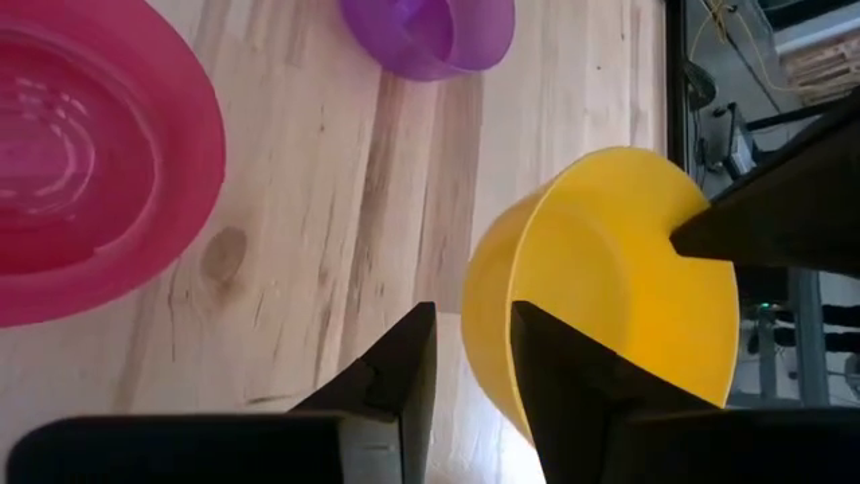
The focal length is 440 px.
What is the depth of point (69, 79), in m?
0.165
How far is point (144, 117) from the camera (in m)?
0.178
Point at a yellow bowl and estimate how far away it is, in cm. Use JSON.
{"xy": [574, 254], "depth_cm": 18.9}
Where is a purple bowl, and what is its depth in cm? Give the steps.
Location: (440, 26)
Edge pixels: (358, 40), (511, 40)
Size in the image = 511 − 358 = 153 px
True size ≈ 9.9 cm
Distance = focal length × true size / size in the image = 440 × 9.9 / 153 = 28.5 cm
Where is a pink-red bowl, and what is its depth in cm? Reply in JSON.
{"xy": [112, 127], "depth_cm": 17.3}
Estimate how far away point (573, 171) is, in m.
0.150
